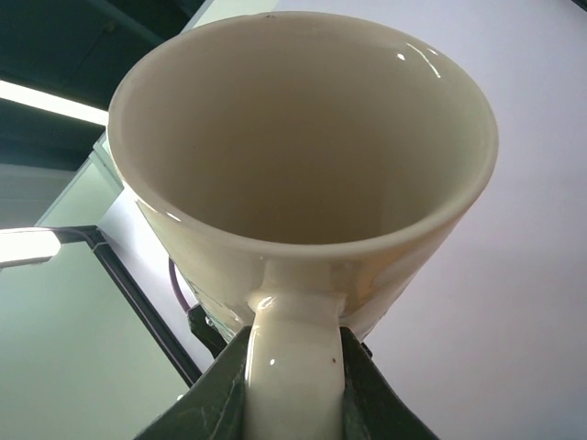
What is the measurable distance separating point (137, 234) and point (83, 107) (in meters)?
1.44

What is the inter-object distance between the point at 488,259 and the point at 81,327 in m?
1.02

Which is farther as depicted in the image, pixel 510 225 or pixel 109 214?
pixel 109 214

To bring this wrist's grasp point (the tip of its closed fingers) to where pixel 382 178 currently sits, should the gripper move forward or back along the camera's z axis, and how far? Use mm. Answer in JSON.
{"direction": "forward", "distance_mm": 43}

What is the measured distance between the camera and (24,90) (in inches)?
67.08

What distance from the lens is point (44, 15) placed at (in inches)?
76.88

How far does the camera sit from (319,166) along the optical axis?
154 millimetres

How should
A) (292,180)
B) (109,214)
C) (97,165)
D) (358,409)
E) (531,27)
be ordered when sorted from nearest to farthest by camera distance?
1. (358,409)
2. (292,180)
3. (531,27)
4. (109,214)
5. (97,165)

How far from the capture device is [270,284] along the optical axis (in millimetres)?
74

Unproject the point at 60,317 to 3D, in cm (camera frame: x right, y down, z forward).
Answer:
(-66.6, 28.4, 101.4)

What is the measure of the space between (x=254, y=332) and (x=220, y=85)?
0.08 metres

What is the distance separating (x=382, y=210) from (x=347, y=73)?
0.05 metres

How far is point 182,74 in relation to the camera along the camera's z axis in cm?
10.8

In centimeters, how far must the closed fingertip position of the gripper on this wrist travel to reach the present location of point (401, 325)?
64.1

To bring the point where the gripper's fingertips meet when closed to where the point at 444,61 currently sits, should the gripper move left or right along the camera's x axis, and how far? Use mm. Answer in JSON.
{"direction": "right", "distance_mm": 42}

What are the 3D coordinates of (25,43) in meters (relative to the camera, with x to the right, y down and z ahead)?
(-1.499, -0.978, 1.988)

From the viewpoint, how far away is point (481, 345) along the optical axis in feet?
2.06

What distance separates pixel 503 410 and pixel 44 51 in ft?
8.87

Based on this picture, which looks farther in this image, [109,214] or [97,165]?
[97,165]

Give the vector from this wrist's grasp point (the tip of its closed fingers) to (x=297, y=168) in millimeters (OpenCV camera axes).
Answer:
(0, -54, 59)

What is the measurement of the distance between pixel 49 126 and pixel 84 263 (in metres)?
1.63

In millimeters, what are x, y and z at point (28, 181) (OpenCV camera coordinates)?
(-1548, -218, 2078)

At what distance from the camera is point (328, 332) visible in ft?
0.24

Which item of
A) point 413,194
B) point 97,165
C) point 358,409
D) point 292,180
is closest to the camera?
point 358,409

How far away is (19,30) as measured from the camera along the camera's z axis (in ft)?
6.31

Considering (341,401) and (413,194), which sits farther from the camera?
(413,194)

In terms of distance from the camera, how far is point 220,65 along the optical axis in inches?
4.58
